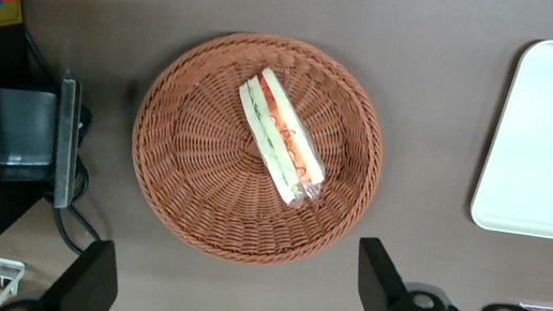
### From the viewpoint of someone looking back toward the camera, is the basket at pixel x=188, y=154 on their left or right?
right

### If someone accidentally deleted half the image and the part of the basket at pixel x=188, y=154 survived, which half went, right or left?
right

